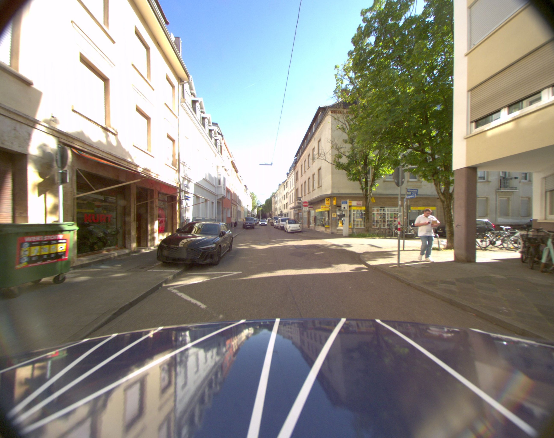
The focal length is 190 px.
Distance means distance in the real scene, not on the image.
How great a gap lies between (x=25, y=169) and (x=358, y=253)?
1140 cm

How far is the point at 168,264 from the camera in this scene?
228 inches

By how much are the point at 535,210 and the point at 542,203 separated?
0.91ft

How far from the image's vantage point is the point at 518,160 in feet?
16.4

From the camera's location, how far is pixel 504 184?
19.6 m

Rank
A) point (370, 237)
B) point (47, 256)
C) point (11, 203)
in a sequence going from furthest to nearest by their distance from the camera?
point (370, 237) > point (11, 203) > point (47, 256)

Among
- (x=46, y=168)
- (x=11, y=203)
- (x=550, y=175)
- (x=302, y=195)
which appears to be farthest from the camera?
(x=302, y=195)

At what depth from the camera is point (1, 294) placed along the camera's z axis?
3.32 metres

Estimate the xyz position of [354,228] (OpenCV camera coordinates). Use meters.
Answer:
(6.19, 0.62, 15.83)

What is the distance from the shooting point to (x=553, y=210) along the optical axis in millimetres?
6337

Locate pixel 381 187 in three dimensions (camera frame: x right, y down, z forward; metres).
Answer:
(10.00, -3.23, 18.73)

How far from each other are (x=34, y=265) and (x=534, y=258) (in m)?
11.7

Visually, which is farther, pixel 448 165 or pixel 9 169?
pixel 448 165

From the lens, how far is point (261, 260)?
7.89m

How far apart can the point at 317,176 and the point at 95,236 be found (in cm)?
2064

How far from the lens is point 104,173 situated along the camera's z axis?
6.46 metres

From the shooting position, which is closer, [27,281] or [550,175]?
[27,281]

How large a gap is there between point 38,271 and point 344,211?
19750 millimetres

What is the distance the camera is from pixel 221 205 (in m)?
24.6

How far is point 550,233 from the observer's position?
5964mm

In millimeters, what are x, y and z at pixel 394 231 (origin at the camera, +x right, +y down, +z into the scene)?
(9328, 853, 15637)

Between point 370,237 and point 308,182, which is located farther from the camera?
point 308,182

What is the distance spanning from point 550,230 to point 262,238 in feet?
46.3
